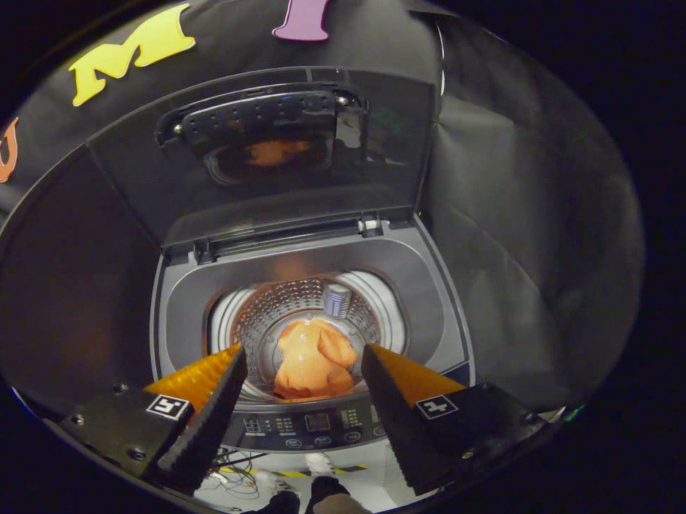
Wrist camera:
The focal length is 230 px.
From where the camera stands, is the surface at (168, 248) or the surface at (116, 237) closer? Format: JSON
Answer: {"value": "surface at (116, 237)"}
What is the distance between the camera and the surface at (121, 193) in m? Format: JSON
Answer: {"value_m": 0.160}
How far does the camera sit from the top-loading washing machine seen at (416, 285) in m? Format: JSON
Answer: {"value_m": 0.286}
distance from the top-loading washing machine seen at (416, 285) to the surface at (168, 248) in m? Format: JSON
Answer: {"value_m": 0.343}
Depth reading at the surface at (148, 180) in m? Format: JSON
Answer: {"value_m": 0.165}
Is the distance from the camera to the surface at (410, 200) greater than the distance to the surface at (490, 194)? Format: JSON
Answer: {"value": false}
